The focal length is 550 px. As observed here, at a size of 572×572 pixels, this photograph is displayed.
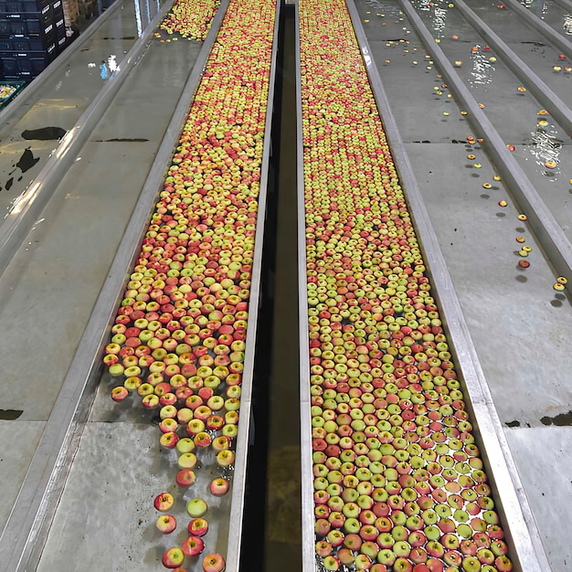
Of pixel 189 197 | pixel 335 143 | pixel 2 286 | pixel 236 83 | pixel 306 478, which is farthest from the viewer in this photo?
pixel 236 83

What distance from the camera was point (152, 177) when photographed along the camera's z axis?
4.32 meters

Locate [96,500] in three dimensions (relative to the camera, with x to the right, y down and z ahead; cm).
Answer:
(-80, 90, 230)

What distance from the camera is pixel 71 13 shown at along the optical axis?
749 centimetres

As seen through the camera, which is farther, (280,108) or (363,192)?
(280,108)

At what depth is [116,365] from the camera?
9.23 feet

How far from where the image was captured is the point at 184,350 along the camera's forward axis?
2.90 m

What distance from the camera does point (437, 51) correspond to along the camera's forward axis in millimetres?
6902

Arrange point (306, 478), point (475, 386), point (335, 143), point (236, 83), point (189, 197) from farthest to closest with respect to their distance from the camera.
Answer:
point (236, 83), point (335, 143), point (189, 197), point (475, 386), point (306, 478)

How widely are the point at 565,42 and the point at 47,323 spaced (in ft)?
23.7

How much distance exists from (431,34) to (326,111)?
3.19 metres

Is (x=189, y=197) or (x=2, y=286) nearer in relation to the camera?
(x=2, y=286)

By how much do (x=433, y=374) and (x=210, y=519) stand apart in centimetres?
134

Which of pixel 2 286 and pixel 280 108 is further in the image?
pixel 280 108

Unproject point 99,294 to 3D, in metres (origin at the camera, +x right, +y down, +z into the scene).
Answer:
(-1.12, 0.05, 3.29)

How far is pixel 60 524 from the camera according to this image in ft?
7.27

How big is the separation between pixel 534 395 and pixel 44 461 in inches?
94.1

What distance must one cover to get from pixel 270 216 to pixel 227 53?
10.7ft

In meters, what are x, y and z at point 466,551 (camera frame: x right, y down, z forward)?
(0.71, 1.04, 2.14)

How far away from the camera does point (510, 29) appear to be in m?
7.75

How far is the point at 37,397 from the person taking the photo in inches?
107

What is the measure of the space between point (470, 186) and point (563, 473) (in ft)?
8.53

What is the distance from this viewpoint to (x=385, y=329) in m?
3.09
